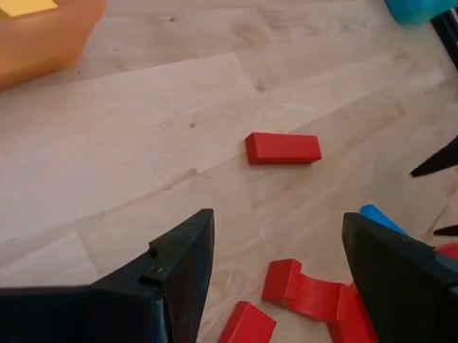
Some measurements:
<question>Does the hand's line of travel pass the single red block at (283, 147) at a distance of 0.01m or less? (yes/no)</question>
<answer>No</answer>
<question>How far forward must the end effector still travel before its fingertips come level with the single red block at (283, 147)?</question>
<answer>0.176m</answer>
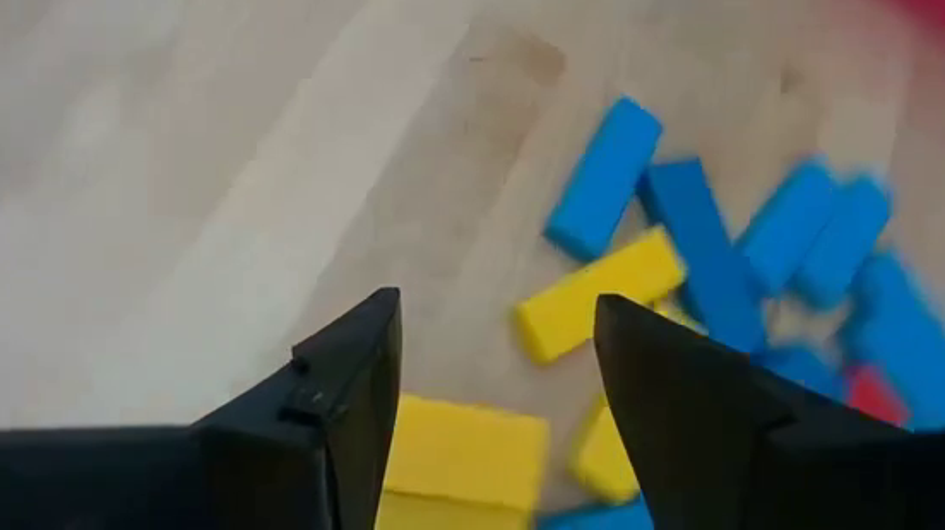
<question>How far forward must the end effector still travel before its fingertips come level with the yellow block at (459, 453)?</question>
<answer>0.046m</answer>
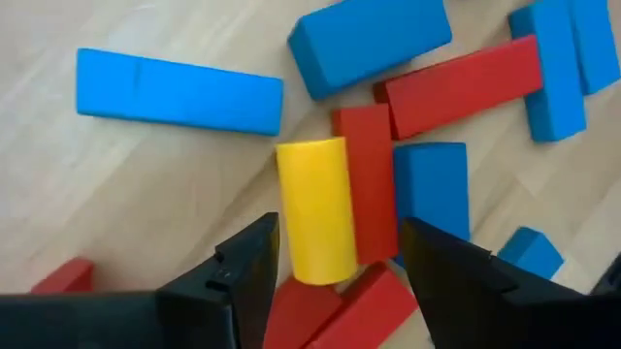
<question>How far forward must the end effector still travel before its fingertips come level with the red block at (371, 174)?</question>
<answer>0.040m</answer>
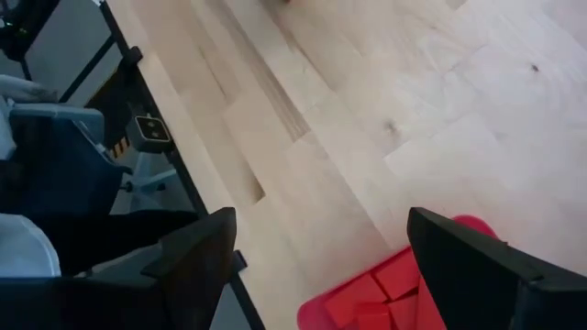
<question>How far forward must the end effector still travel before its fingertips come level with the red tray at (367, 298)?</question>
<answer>0.111m</answer>
